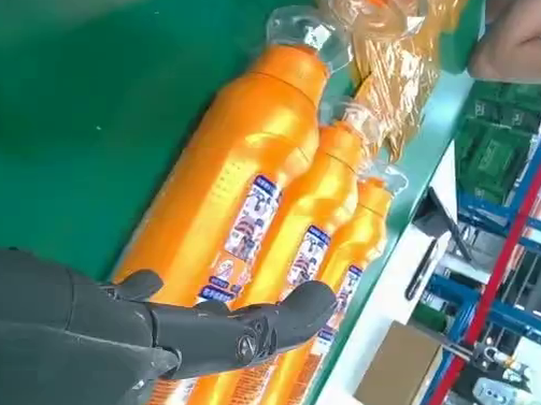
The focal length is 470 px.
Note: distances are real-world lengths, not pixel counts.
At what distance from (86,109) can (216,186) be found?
0.267 feet

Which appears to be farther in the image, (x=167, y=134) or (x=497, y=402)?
(x=497, y=402)

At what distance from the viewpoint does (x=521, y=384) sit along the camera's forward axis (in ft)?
11.66

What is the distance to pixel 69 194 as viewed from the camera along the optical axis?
0.24 m

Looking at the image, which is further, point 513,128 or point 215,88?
point 513,128

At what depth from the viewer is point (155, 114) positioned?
0.27 metres

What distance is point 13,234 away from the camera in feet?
0.73

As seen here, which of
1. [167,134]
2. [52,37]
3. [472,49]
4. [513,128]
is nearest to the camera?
[52,37]

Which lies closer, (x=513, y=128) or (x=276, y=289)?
(x=276, y=289)

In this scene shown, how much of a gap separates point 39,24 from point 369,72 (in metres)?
0.36

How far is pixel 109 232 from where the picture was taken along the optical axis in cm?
28.0

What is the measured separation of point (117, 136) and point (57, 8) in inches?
3.11

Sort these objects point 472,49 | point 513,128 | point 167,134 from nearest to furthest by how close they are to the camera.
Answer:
point 167,134 < point 472,49 < point 513,128

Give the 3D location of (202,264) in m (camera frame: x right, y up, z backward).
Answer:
(-0.038, -0.035, -0.259)

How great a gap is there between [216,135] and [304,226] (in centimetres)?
13.3

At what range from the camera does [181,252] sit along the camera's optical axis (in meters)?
0.25

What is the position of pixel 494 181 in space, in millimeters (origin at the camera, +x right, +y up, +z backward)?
(1152, 115, -2539)

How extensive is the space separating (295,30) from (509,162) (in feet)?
8.37

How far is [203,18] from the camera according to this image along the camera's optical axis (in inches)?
10.86

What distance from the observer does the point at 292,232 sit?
36.9 centimetres

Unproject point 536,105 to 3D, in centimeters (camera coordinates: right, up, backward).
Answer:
(141.6, 52.4, -262.6)

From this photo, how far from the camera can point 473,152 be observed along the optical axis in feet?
8.62

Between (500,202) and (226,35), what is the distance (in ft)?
8.54
